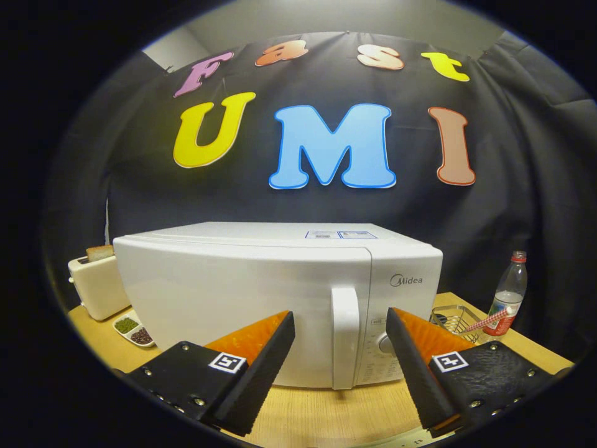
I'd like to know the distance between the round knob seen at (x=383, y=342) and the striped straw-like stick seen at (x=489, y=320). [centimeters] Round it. 17cm
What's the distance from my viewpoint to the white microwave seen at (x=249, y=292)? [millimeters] 164mm
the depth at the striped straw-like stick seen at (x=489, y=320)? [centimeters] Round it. 15cm
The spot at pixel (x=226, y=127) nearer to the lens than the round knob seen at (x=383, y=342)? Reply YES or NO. NO
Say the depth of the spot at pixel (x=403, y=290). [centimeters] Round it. 15cm
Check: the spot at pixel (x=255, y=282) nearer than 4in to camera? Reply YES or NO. NO
